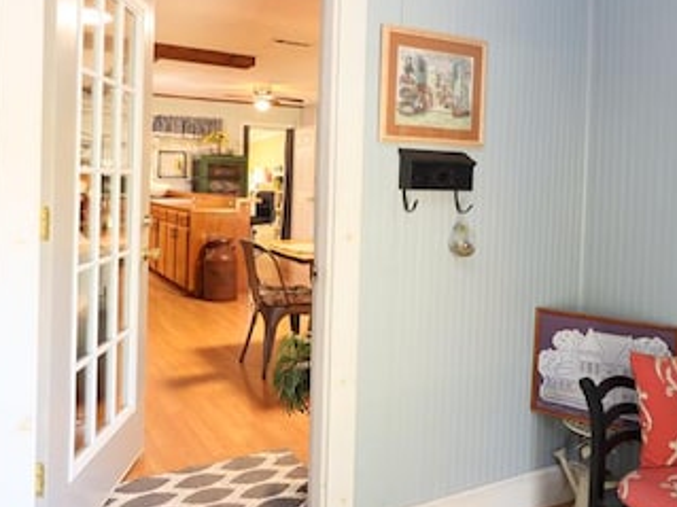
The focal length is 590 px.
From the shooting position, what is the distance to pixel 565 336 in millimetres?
2438

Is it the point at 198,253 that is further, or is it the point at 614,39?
the point at 198,253

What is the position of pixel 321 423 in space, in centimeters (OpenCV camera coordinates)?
(-6, 58, 214)

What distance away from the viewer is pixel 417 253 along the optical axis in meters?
2.22

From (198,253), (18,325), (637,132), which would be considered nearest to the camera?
(18,325)

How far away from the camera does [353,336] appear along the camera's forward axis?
2119 mm

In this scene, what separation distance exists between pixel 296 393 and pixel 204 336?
2345 millimetres

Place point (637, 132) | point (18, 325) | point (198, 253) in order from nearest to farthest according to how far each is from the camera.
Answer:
point (18, 325)
point (637, 132)
point (198, 253)

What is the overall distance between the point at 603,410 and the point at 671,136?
1.07 meters

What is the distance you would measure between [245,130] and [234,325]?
15.4 ft

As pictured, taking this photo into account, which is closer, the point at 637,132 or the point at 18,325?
the point at 18,325

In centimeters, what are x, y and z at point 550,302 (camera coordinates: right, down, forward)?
(92, 20, 258)

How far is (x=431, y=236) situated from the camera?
7.36 ft

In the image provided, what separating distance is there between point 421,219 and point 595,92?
1.05m

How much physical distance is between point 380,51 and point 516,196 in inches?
33.4

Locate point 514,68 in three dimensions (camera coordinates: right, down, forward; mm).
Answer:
(720, -756, 2331)

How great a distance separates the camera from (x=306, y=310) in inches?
155

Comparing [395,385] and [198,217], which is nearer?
[395,385]

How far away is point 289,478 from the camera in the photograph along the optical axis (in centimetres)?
277

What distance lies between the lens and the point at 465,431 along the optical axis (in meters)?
2.44

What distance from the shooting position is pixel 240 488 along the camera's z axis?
8.77 ft

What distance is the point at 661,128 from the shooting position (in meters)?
2.28

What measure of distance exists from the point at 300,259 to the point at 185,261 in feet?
9.45
